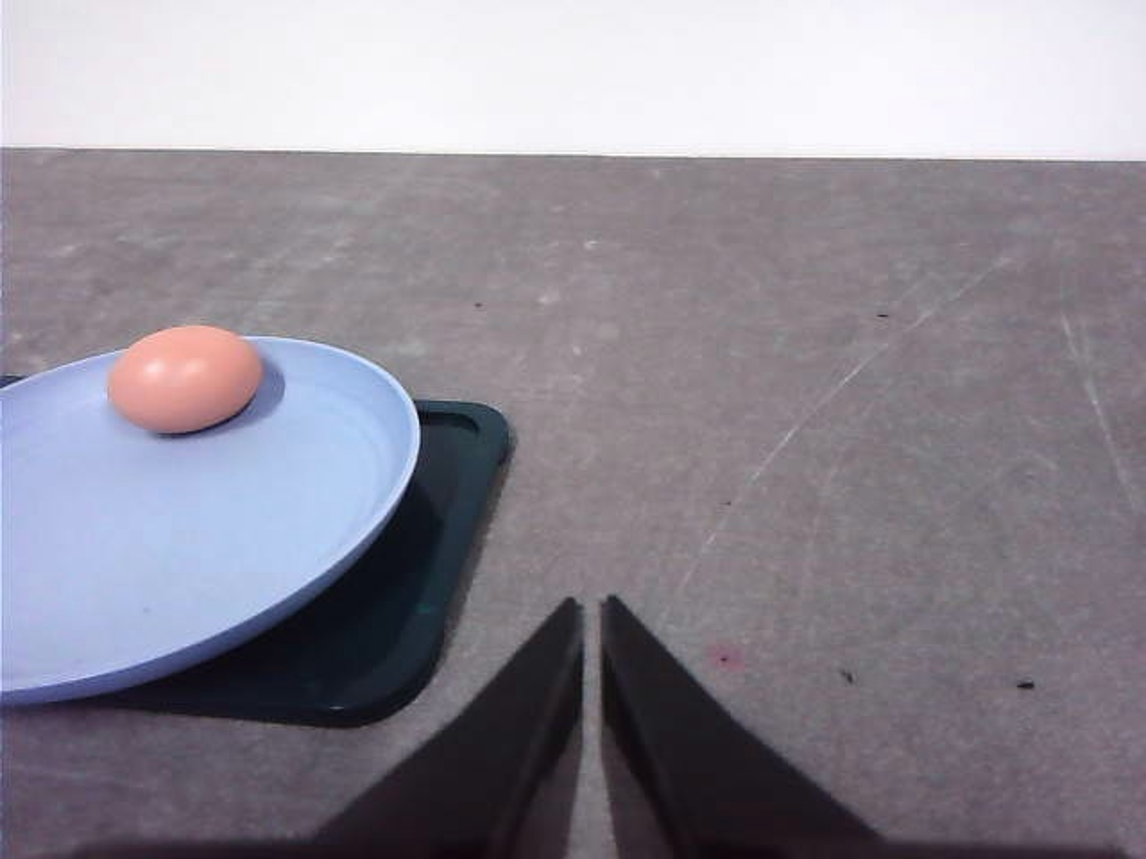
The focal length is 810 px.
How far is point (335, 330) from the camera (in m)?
0.442
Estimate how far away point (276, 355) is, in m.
0.366
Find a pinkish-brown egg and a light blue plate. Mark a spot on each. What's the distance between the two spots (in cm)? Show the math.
Pinkish-brown egg: at (188, 376), depth ≈ 32.7 cm
Light blue plate: at (156, 550), depth ≈ 29.1 cm
Offset in the image plane ≈ 6.5 cm
Depth offset = 32.7 − 29.1 = 3.6 cm
Total distance = √(offset in the image plane² + depth offset²) = √(6.5² + 3.6²) = 7.4 cm
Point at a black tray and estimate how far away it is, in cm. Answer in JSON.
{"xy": [351, 657], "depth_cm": 25.2}
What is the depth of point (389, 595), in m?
0.274
